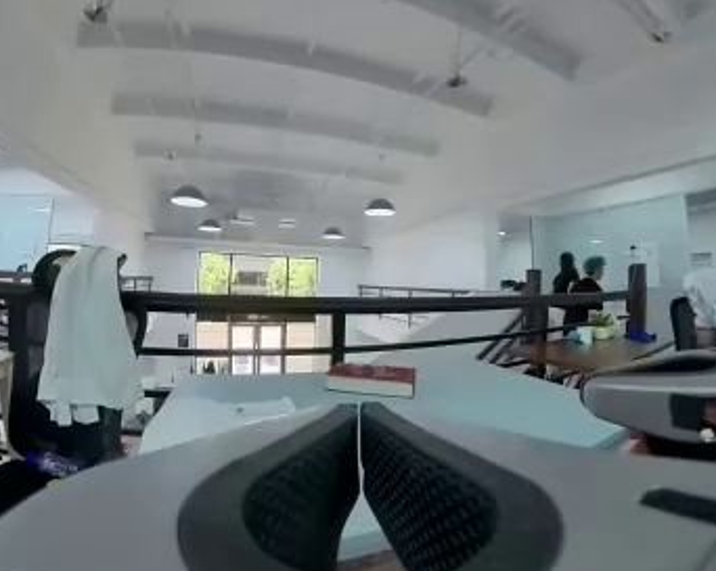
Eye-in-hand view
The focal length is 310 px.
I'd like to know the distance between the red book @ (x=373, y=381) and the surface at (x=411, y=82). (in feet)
About 13.6 ft.
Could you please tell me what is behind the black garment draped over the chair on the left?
The draped garment is white, not black.
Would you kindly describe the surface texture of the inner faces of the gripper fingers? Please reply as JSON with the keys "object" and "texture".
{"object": "gripper fingers", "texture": "bumpy grid-like pattern"}
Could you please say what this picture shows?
It shows a bright, high-ceilinged indoor space with hanging lamps, dark railings, tables and a few people in the background, seen from behind a dark gripper.
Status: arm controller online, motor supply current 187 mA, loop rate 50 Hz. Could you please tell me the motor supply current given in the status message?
The motor supply current is 187 mA.
